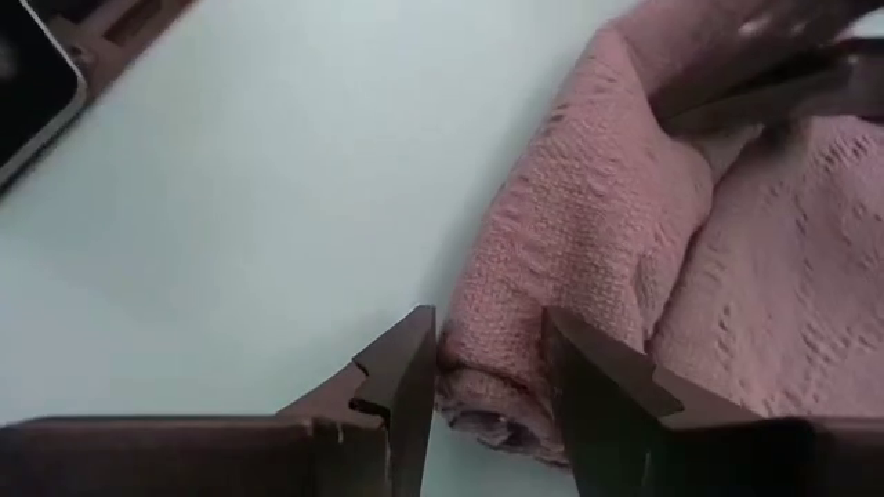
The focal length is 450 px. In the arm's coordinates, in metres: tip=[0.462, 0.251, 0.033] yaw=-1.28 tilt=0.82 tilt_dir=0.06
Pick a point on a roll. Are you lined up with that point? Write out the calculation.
Roll: at (580, 236)
Going straight down, the gripper lands at: (481, 329)
Offset right in the image ≈ 0.030 m
Offset up in the image ≈ 0.028 m
Image right, in the arm's axes = (cos(yaw), sin(yaw)) = (cos(-1.28), sin(-1.28)) = (0.287, -0.958)
Image up, in the arm's axes = (-sin(yaw), cos(yaw)) = (0.958, 0.287)
Move = offset right * image right + offset up * image up = 0.030 * (0.287, -0.958) + 0.028 * (0.958, 0.287) = (0.035, -0.021) m
New position = tip + move = (0.462, 0.251) + (0.035, -0.021) = (0.497, 0.230) m
Length of the move = sqrt(0.035^2 + (-0.021)^2) = 0.041 m
Lined up (within 0.02 m)? 0.041 >= 0.02, so no
